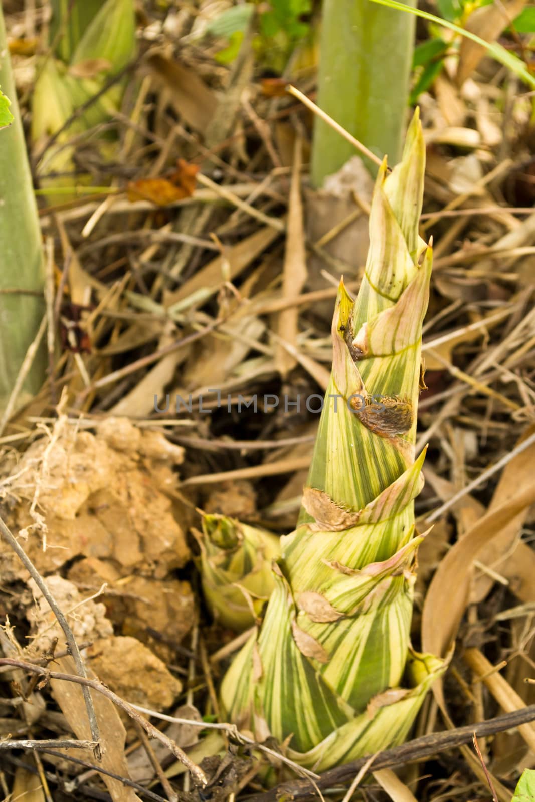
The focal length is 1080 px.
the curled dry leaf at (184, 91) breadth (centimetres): 2.6
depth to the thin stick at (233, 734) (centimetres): 48.0
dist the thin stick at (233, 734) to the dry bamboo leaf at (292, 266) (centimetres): 29.0
